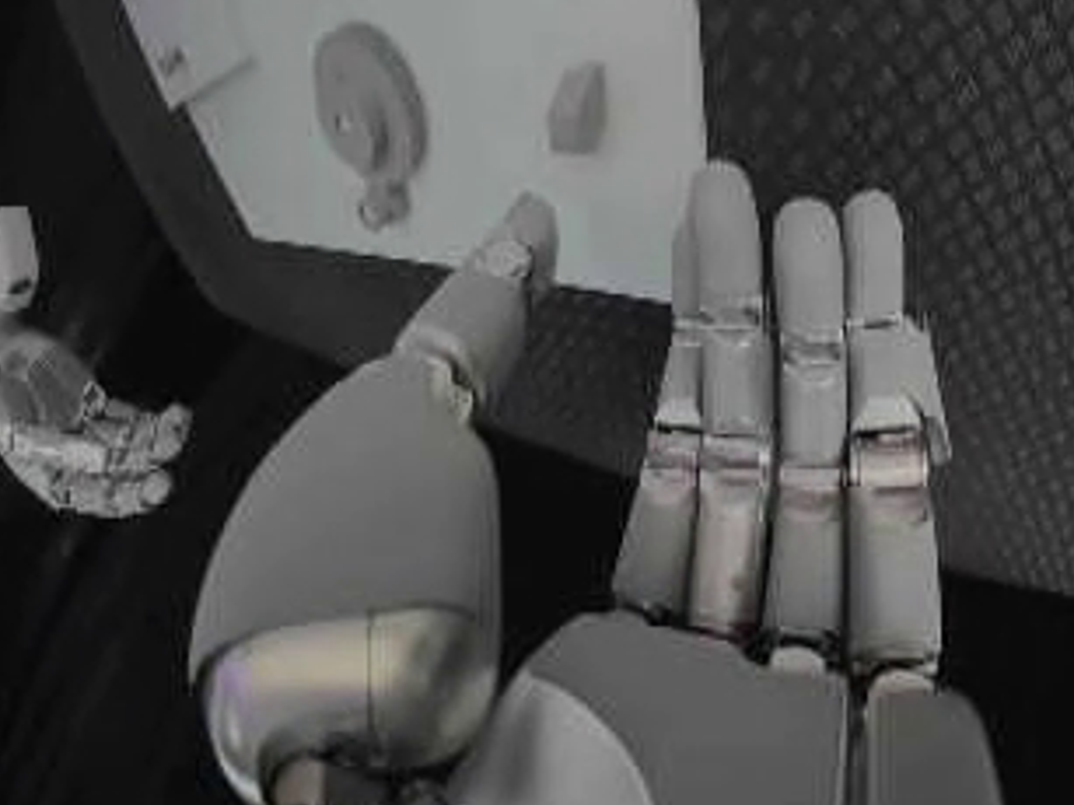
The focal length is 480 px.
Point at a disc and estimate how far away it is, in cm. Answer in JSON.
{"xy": [372, 96], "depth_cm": 17.3}
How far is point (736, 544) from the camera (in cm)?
9.0
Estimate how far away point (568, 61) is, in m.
0.148
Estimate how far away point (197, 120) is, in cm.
27.6
